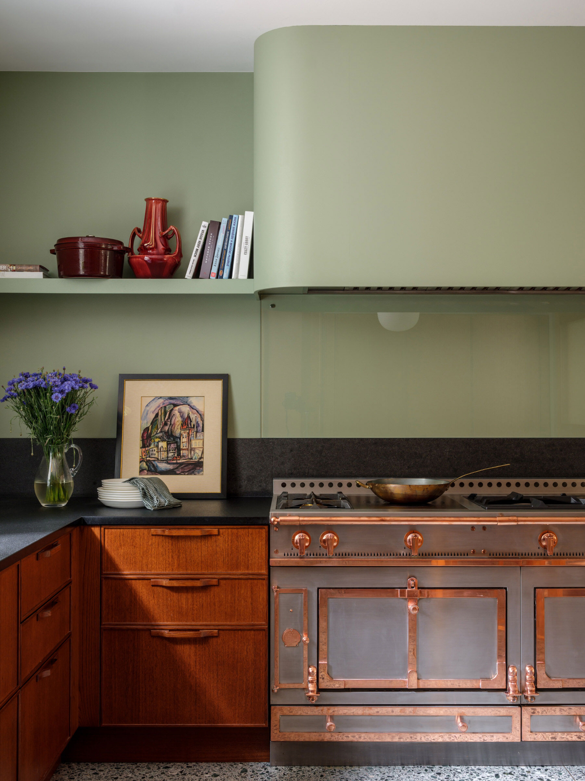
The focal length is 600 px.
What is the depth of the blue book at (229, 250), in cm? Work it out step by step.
Opposite edges: (235, 214), (224, 278)
Real size ≈ 27.4 cm
Size in the image = √((235 - 224)² + (278 - 214)²) = 65 px
Depth = focal length · real size / size in the image = 600 · 27.4 / 65 = 252.9 cm
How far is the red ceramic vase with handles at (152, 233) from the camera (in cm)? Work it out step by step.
Opposite edges: (155, 197), (155, 278)
Real size ≈ 34.3 cm
Size in the image = 278 - 197 = 81 px
Depth = focal length · real size / size in the image = 600 · 34.3 / 81 = 254.1 cm
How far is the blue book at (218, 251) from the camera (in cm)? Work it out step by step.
Opposite edges: (225, 217), (212, 278)
Real size ≈ 26.2 cm
Size in the image = √((225 - 212)² + (278 - 217)²) = 62 px
Depth = focal length · real size / size in the image = 600 · 26.2 / 62 = 253.5 cm
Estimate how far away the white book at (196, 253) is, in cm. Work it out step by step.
Opposite edges: (206, 222), (188, 278)
Real size ≈ 25.3 cm
Size in the image = √((206 - 188)² + (278 - 222)²) = 59 px
Depth = focal length · real size / size in the image = 600 · 25.3 / 59 = 257.3 cm
